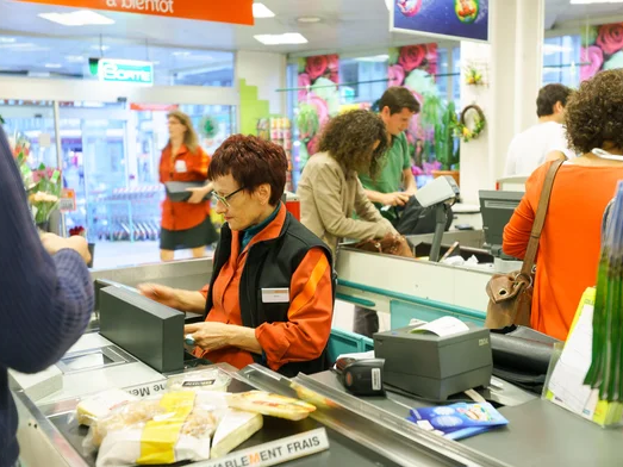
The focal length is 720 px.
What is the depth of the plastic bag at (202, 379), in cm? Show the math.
Edges: (167, 379), (230, 381)
Physical size ≈ 15.5 cm
Size in the image = √((230 - 167)² + (381 - 379)²) = 63 px
Depth = focal length × physical size / size in the image = 720 × 15.5 / 63 = 177.1 cm
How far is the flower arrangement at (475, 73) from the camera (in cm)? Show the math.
Edges: (473, 64), (473, 85)
Physical size ≈ 19.5 cm
Size in the image = 85 - 64 = 21 px
Depth = focal length × physical size / size in the image = 720 × 19.5 / 21 = 668.6 cm
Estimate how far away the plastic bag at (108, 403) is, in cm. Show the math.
Edges: (79, 424), (133, 395)
Physical size ≈ 13.2 cm
Size in the image = √((133 - 79)² + (424 - 395)²) = 61 px
Depth = focal length × physical size / size in the image = 720 × 13.2 / 61 = 155.8 cm
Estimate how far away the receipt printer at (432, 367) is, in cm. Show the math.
Edges: (374, 355), (491, 352)
Physical size ≈ 26.9 cm
Size in the image = √((491 - 374)² + (355 - 352)²) = 117 px
Depth = focal length × physical size / size in the image = 720 × 26.9 / 117 = 165.5 cm
